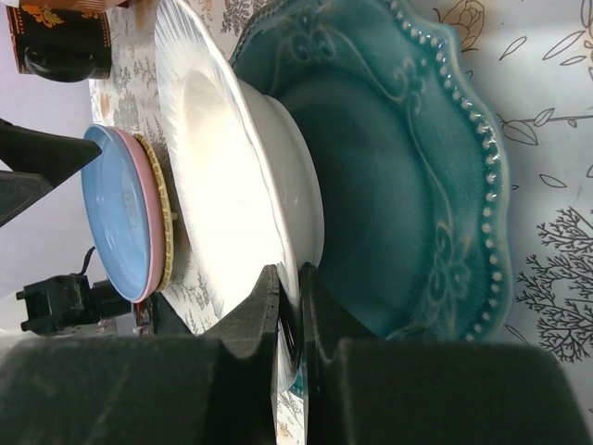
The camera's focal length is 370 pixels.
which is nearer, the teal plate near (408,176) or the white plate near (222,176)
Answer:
the teal plate
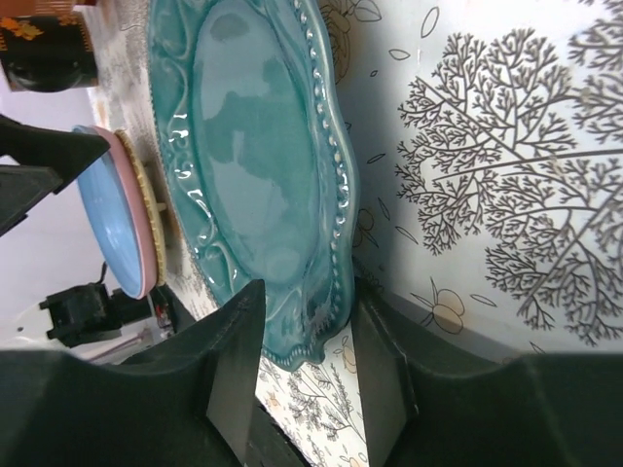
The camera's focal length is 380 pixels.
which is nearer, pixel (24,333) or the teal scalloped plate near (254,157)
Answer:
the teal scalloped plate near (254,157)
